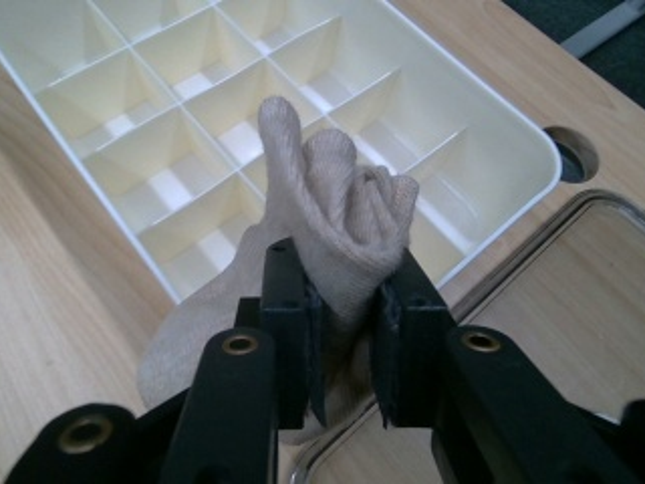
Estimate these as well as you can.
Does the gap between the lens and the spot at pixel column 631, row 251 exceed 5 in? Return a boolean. True
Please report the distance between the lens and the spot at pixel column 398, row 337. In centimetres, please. Approximately 7.5 cm.
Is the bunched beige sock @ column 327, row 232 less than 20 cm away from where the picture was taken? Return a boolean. True
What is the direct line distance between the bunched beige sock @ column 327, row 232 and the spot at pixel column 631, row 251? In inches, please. Looks like 11.8 in.
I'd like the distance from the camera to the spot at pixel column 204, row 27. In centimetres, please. Maybe 29.8 cm.
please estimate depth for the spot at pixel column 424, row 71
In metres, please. I'd say 0.272 m.
